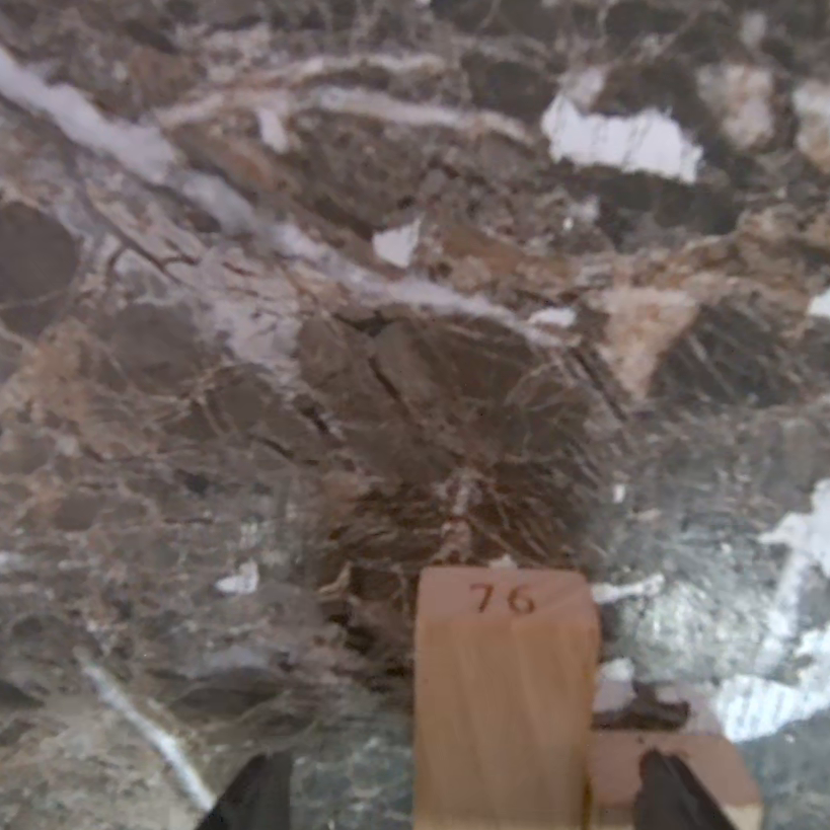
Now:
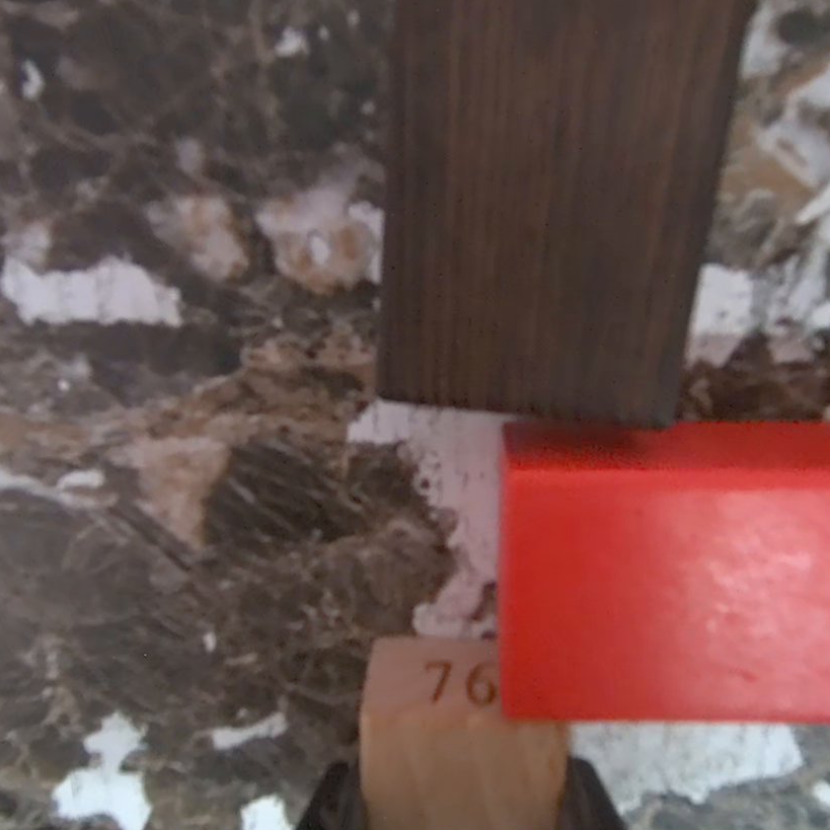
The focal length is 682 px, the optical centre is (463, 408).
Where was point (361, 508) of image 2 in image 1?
[800, 379]
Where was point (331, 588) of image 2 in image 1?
[749, 454]
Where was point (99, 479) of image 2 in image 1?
[570, 319]
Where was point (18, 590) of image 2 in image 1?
[455, 419]
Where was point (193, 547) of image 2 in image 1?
[635, 398]
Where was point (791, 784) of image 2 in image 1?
out of view
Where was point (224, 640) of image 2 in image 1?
[633, 494]
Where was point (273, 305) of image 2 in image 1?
[782, 177]
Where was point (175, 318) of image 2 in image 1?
[691, 176]
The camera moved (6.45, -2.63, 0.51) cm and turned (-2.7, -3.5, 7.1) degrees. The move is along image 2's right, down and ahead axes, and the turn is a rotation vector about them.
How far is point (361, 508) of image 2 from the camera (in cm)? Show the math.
Same point in image 1: (800, 379)
Lens distortion: small
Without the rotation = (800, 379) rotated by (2.7, 3.5, -7.1) degrees = (847, 300)
Shift in x = 847 - 361 = 486 px
Pixels from centre = 847 - 463 = 384 px
Depth = (focal length · move right - pixels from centre · move ahead) / shift = (682 · 6.45 - 384 · 0.51) / 486 = (4398.9 - 195.84) / 486 = 4203.06 / 486 = 8.6 cm
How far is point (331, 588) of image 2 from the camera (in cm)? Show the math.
Same point in image 1: (749, 454)
Lens distortion: small, but non-square pixels can throw off triangulation
Depth by eye ≈ 9.0 cm
